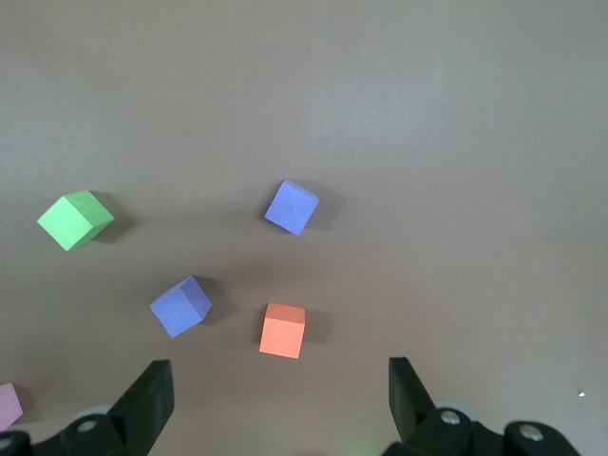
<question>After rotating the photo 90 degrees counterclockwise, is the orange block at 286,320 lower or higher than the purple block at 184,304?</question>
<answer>higher</answer>
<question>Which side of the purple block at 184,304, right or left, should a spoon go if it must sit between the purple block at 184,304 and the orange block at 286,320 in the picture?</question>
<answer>right</answer>
